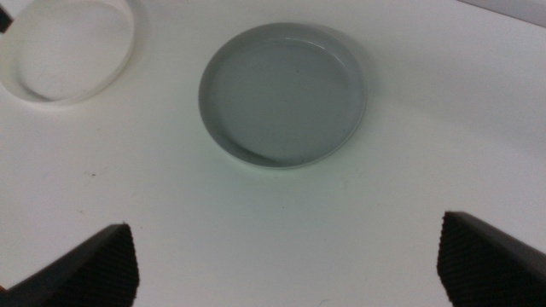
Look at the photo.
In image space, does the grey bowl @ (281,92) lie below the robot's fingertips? No
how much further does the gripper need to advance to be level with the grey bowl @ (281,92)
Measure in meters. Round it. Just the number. 0.35
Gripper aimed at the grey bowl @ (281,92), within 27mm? Yes
